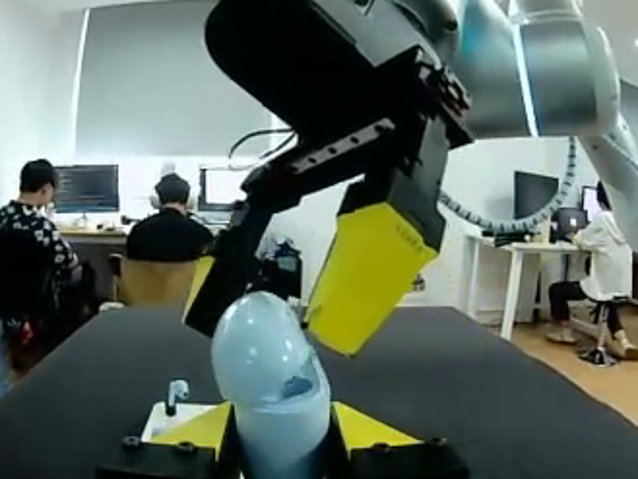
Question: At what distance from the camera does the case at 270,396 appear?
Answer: Looks like 9.4 centimeters.

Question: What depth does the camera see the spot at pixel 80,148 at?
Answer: The depth is 262.6 centimeters.

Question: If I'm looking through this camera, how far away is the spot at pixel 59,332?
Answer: About 177.8 centimeters.

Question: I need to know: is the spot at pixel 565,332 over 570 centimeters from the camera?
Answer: nope

